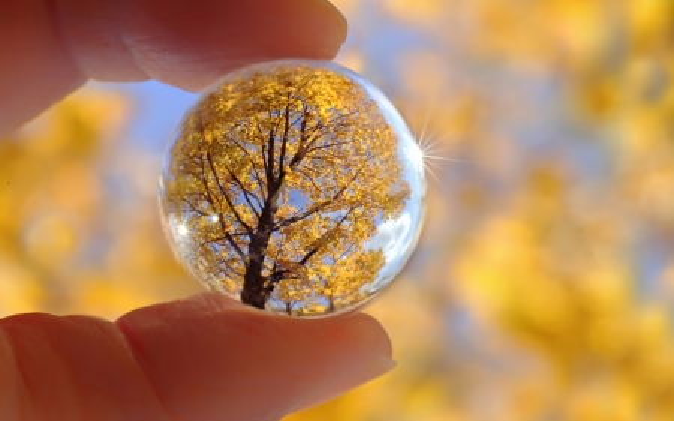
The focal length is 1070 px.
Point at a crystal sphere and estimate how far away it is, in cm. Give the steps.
Position in the image: (294, 189)
Edges: (168, 156), (420, 222)
Apparent size = sqrt((420 - 168)^2 + (222 - 156)^2) = 260 px
Real size ≈ 2.5 cm
Distance from the camera = focal length * real size / apparent size = 1070 * 2.5 / 260 = 10.3 cm
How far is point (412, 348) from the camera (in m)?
0.148
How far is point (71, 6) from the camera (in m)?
0.135
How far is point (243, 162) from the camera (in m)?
0.101
